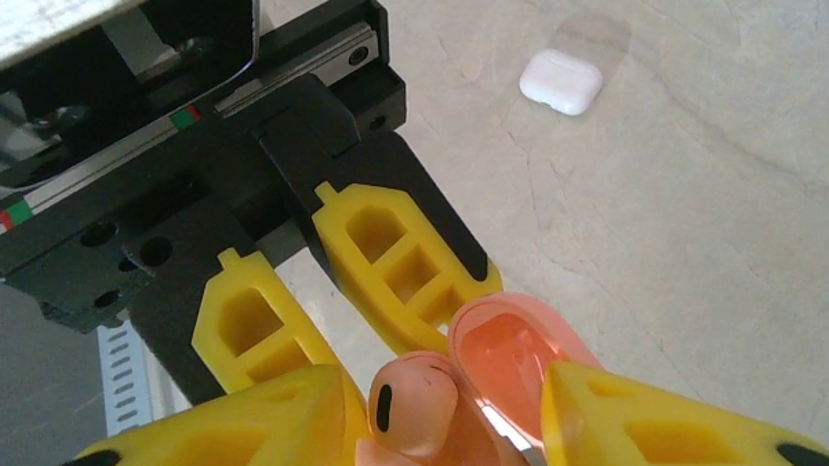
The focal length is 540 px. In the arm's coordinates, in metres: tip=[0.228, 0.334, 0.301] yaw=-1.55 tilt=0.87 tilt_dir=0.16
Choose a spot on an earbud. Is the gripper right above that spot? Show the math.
Earbud: pixel (415, 408)
Spot straight below the gripper: (443, 392)
Gap right in the picture ≈ -0.004 m
Gap up in the picture ≈ -0.002 m
Picture right, in the arm's axes = (cos(yaw), sin(yaw)) = (cos(-1.55), sin(-1.55)) = (0.021, -1.000)
Picture up, in the arm's axes = (-sin(yaw), cos(yaw)) = (1.000, 0.021)
Move = gap right × picture right + gap up × picture up = -0.004 × (0.021, -1.000) + (-0.002) × (1.000, 0.021) = (-0.002, 0.004) m
Target = tip + move = (0.228, 0.334) + (-0.002, 0.004) = (0.226, 0.338) m
Length of the move = √((-0.002)² + 0.004²) = 0.004 m
Lined up (within 0.02 m)? 0.004 < 0.02, so yes
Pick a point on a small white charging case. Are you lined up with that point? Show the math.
Small white charging case: pixel (559, 80)
Spot straight below the gripper: (443, 392)
Gap right in the picture ≈ 0.048 m
Gap up in the picture ≈ 0.234 m
Picture right, in the arm's axes = (cos(yaw), sin(yaw)) = (cos(-1.55), sin(-1.55)) = (0.021, -1.000)
Picture up, in the arm's axes = (-sin(yaw), cos(yaw)) = (1.000, 0.021)
Move = gap right × picture right + gap up × picture up = 0.048 × (0.021, -1.000) + 0.234 × (1.000, 0.021) = (0.235, -0.043) m
Target = tip + move = (0.228, 0.334) + (0.235, -0.043) = (0.463, 0.291) m
Length of the move = √(0.235² + (-0.043)²) = 0.239 m
Lined up (within 0.02 m)? 0.239 ≥ 0.02, so no
